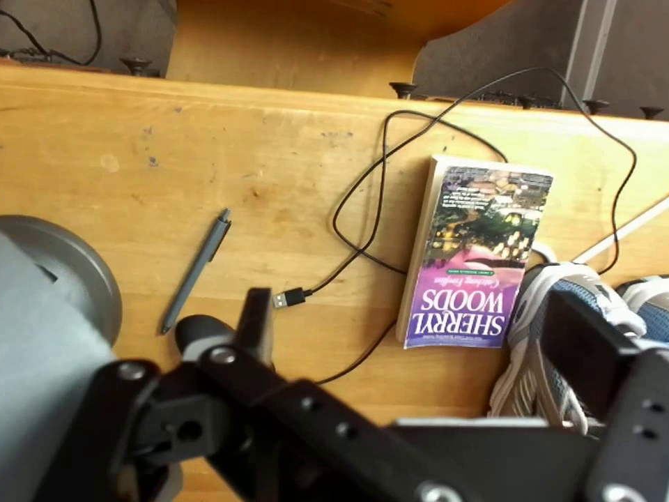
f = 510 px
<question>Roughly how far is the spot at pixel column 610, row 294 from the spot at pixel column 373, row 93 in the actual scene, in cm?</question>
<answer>Somewhere around 47.0 cm.</answer>
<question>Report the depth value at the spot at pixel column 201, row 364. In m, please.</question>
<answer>Roughly 0.111 m.</answer>
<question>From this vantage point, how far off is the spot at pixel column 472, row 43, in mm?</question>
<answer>1158 mm, roughly.</answer>
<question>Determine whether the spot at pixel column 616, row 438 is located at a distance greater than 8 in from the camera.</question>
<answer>No</answer>
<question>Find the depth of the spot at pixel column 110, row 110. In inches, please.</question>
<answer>Depth: 16.4 in.</answer>
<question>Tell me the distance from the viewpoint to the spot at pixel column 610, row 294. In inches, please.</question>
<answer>The depth is 17.1 in.</answer>
